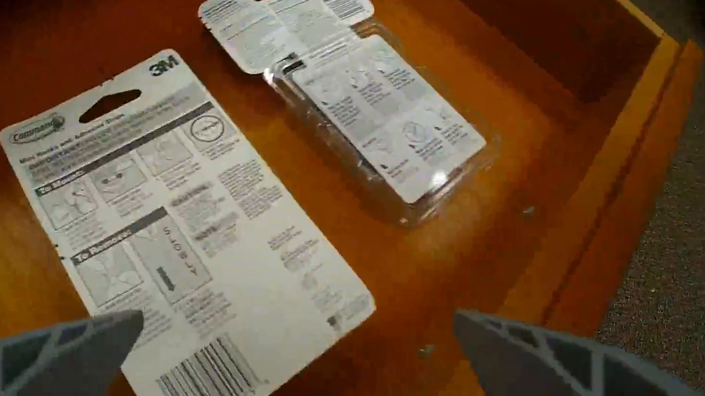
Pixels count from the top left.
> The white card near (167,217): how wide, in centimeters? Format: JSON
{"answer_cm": 9.8}
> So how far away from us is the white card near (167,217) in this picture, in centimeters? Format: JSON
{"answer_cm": 20.2}
